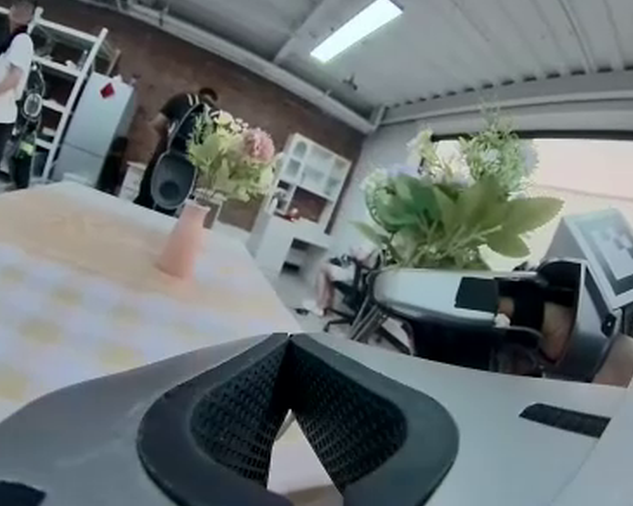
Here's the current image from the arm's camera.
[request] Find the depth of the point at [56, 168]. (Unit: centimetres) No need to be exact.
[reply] Close to 189 centimetres.
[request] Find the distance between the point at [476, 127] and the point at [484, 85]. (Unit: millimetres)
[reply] Around 508 millimetres.
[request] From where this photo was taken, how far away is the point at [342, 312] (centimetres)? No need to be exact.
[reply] Depth: 274 centimetres.
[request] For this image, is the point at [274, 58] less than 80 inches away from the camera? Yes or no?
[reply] No.
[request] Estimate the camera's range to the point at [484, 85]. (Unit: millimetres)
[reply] It's 2241 millimetres away.
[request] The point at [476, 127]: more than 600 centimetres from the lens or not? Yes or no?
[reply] No.
